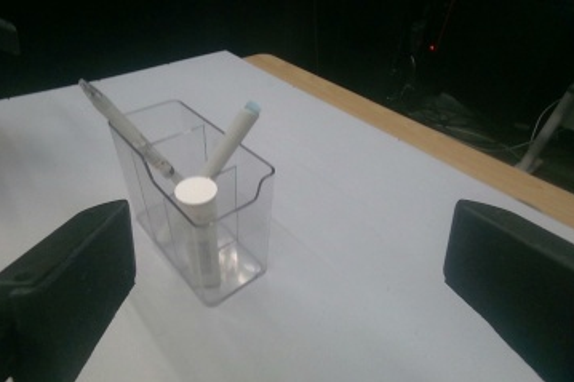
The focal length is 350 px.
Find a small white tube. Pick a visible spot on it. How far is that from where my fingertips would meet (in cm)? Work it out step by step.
Where the fingertips would meet: at (279, 211), depth ≈ 11.2 cm
Small white tube: at (197, 187), depth ≈ 22.1 cm
Ahead = object depth − fingertip depth = 22.1 − 11.2 = 10.9 cm
Right of the fingertips ≈ -4.4 cm
Down from the fingertips ≈ -0.9 cm
Total distance = √(ahead² + right² + down²) = √(10.9² + (-4.4)² + (-0.9)²) = 11.8 cm
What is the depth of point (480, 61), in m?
1.77
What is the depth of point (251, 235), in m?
0.24
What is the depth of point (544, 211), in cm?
36.3
